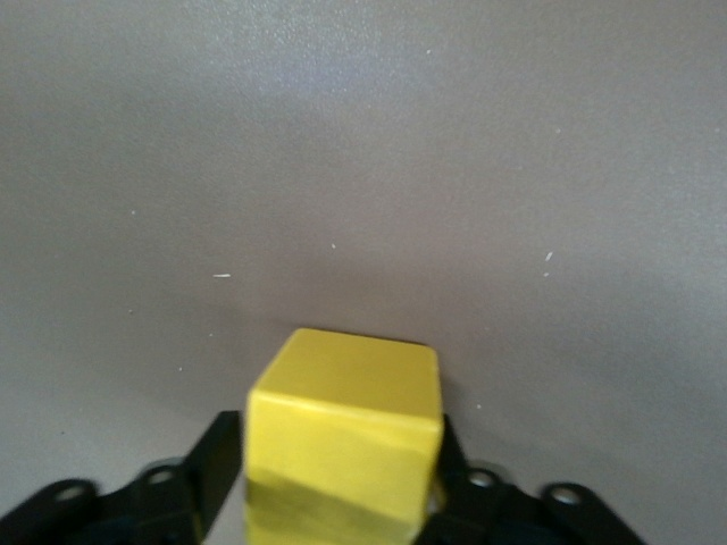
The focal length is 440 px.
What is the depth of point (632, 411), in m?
0.147
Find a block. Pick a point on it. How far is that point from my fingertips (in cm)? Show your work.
Where the fingertips would meet: pixel (337, 434), depth ≈ 16.4 cm
Block: pixel (344, 425), depth ≈ 10.5 cm
Forward = object depth − fingertip depth = 10.5 − 16.4 = -5.9 cm
Right of the fingertips ≈ 0.6 cm
Down from the fingertips ≈ -2.4 cm
Total distance = √(forward² + right² + down²) = √((-5.9)² + 0.6² + (-2.4)²) = 6.4 cm
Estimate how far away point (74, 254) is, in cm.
16.5
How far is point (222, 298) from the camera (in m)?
0.160
